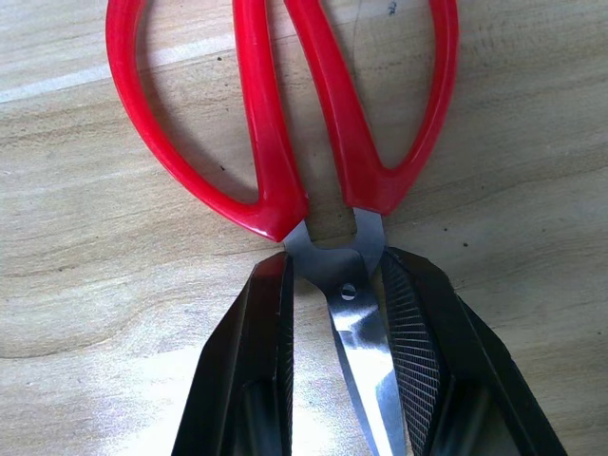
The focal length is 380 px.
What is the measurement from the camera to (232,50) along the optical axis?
0.344ft

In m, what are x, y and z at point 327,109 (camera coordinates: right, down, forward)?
(0.007, -0.032, 0.100)

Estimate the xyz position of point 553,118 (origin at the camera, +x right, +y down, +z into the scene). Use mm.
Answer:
(69, -30, 101)

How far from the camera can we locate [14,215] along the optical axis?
10.7 cm

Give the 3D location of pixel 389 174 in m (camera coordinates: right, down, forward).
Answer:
(0.023, -0.014, 0.099)

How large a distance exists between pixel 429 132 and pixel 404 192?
18 mm

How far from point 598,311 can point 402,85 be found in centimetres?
8.2

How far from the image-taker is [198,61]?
4.12 inches

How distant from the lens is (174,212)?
10.4 cm

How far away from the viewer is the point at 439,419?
0.205 ft

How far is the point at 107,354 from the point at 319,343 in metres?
0.060

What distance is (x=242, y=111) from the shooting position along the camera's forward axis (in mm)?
104

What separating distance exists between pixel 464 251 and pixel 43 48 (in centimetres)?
13.4

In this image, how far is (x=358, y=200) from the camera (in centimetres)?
9.9

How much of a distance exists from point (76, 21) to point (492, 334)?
0.434ft

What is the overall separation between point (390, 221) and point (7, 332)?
0.115 meters

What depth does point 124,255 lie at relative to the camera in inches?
4.13

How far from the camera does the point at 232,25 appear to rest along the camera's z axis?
0.342ft
